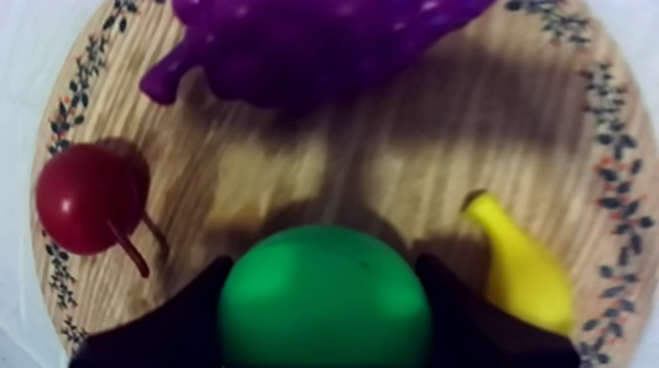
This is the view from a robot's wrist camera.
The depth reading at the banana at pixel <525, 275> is 4.4 inches.
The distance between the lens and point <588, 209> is 4.8 inches.
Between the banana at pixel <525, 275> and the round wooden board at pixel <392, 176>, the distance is 2.3 inches.
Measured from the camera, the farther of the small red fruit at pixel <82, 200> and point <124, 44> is point <124, 44>.
